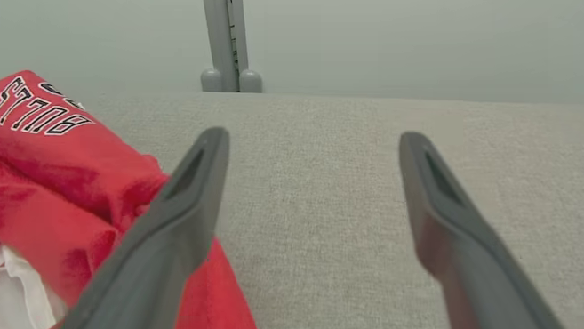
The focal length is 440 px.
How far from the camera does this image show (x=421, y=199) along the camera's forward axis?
0.086 meters

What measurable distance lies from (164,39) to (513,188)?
60.8 cm

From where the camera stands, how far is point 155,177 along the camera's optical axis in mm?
209

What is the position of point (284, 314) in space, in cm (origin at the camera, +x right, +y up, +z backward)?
(-0.5, -7.9, -24.0)

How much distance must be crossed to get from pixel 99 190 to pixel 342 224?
149 mm

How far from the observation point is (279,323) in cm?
23.6

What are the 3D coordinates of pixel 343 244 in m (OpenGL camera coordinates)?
(0.032, -0.049, -0.274)

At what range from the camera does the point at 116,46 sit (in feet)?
2.456

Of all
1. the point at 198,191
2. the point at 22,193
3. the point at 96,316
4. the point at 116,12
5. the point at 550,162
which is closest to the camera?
the point at 96,316

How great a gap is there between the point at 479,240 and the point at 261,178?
0.255 metres

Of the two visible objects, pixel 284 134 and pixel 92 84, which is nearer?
pixel 284 134

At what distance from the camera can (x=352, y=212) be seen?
0.294 meters

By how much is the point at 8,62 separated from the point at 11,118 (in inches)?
27.76

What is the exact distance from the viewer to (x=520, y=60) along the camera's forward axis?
65.8cm

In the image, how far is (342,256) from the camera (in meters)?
0.266

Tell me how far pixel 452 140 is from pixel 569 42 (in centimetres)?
42.7

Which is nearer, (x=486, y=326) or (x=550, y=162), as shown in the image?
(x=486, y=326)

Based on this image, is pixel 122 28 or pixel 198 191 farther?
pixel 122 28

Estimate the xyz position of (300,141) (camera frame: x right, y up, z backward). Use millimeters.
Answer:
(6, 20, -363)

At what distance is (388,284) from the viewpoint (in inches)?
9.85

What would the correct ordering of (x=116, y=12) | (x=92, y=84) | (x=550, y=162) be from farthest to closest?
1. (x=92, y=84)
2. (x=116, y=12)
3. (x=550, y=162)

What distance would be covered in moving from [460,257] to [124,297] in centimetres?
5.4

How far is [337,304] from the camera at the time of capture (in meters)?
0.242
